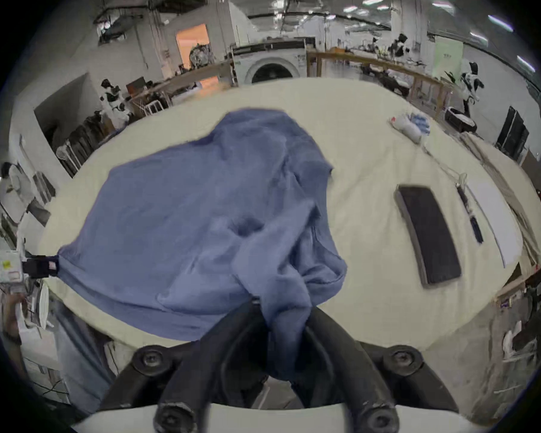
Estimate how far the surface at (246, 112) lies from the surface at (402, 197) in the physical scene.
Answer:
roughly 374 millimeters
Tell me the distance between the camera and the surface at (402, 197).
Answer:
roughly 209 millimeters
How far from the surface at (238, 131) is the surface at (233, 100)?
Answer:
roughly 412 millimeters
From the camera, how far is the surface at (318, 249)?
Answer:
roughly 190 millimeters
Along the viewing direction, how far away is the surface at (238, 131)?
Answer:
roughly 342 millimeters
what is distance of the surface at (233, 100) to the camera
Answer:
roughly 604 millimeters
